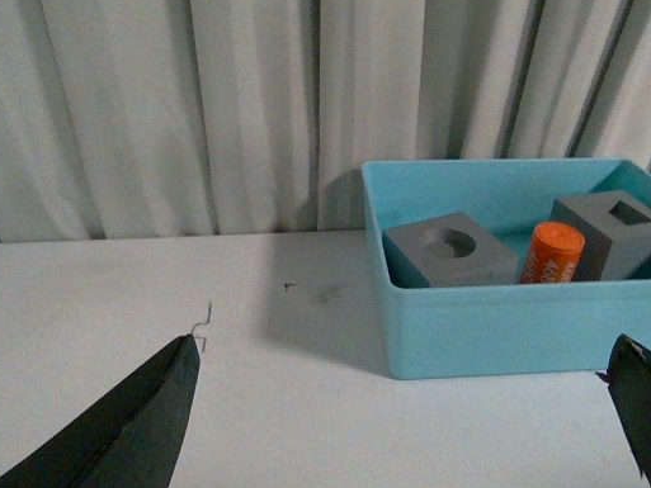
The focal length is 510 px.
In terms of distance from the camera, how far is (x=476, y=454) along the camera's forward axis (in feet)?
1.218

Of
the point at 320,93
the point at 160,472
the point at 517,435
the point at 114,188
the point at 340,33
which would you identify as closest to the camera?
the point at 160,472

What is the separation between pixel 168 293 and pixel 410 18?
1.227ft

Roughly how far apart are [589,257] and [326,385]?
287 mm

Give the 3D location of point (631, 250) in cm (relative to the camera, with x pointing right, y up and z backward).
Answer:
(29.4, -0.6, -47.2)

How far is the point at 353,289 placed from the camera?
1.771 ft

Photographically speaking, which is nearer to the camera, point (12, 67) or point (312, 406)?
point (312, 406)

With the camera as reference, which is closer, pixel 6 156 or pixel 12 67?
pixel 12 67

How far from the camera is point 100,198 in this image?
1.927 feet

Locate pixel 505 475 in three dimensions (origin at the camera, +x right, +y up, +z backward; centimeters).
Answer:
(12.8, -16.5, -35.6)

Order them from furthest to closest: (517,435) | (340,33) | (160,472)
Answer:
(340,33) > (517,435) > (160,472)

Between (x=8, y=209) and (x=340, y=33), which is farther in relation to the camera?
(x=8, y=209)

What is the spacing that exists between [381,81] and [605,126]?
271 millimetres

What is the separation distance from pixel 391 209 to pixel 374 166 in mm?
60

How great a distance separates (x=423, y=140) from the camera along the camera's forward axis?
578mm

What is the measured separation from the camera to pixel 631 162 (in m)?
0.564

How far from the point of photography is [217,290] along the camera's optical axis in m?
0.542

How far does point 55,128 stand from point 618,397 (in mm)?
586

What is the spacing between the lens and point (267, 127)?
1.806 feet

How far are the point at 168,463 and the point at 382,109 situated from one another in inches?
19.44

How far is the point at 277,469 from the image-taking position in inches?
14.41

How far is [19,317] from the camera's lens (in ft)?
1.680

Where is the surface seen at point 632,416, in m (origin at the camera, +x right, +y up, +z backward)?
(0.057, -0.032, -0.091)
